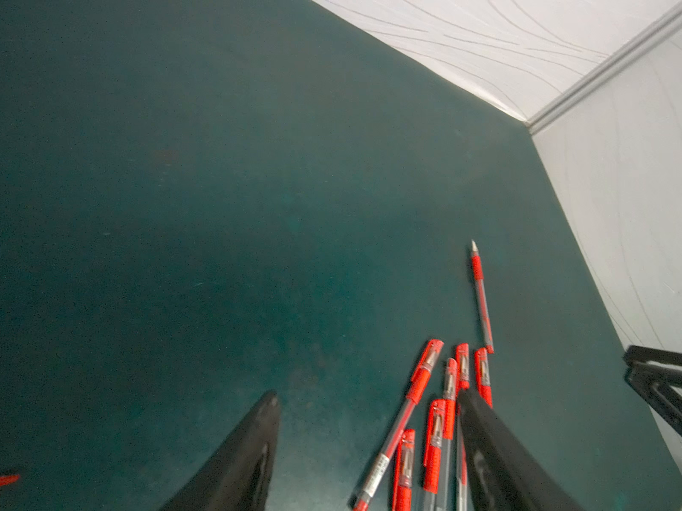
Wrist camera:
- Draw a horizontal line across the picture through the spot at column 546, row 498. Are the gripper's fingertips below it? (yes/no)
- No.
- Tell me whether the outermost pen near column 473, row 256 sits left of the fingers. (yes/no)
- no
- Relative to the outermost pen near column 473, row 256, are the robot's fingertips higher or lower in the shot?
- Lower.
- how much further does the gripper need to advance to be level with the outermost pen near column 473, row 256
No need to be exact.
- Approximately 10 in.
